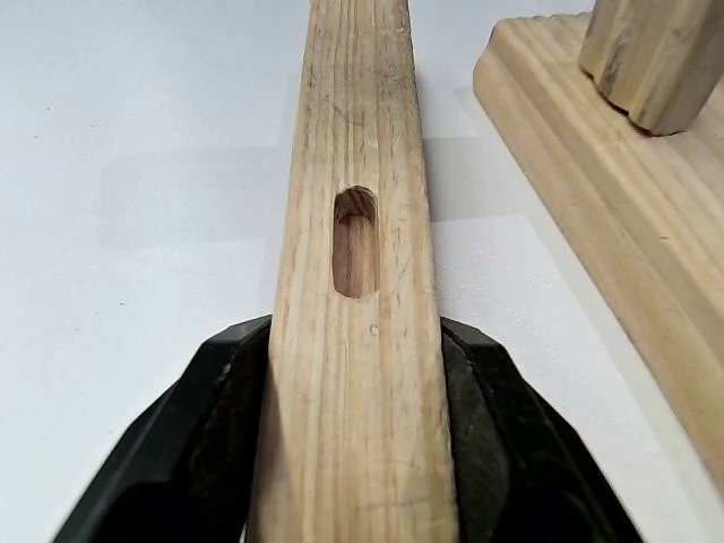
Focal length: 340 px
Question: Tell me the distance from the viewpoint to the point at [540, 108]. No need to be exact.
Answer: Approximately 13 centimeters.

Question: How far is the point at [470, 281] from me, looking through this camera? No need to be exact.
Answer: I'd say 11 centimeters.

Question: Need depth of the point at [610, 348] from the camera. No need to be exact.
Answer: Its depth is about 10 centimeters.

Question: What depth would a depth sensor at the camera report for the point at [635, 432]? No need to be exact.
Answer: It's 9 centimeters away.

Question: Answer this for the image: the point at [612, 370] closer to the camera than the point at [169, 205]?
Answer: Yes.

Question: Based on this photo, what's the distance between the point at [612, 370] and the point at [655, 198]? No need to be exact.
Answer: Around 5 centimeters.

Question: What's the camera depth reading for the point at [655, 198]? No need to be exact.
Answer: Roughly 10 centimeters from the viewpoint.

